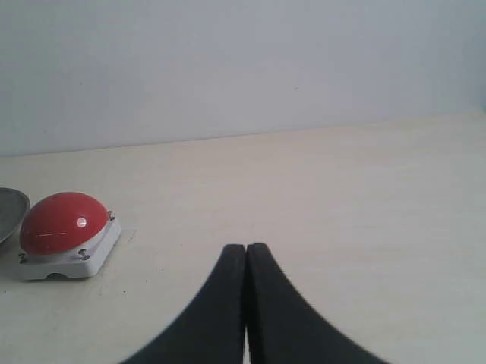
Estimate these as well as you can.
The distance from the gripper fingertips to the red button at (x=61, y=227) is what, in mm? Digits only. 327
